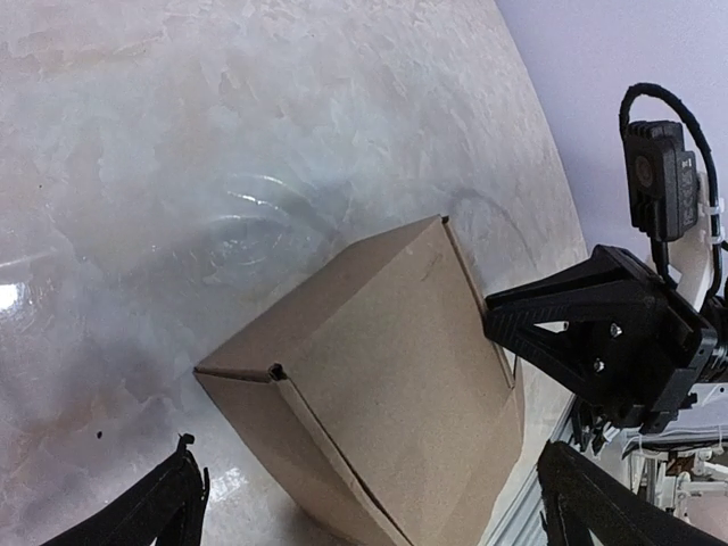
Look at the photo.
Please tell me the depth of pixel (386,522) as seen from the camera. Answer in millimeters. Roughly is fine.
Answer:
Roughly 121 millimeters.
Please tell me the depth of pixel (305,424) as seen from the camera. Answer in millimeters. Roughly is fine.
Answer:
Roughly 107 millimeters.
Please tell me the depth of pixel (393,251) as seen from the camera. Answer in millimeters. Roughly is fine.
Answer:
Roughly 154 millimeters.
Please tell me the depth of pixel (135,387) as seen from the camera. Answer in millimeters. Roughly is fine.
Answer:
Roughly 128 millimeters.
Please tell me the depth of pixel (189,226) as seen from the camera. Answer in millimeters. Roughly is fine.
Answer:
Roughly 154 millimeters.
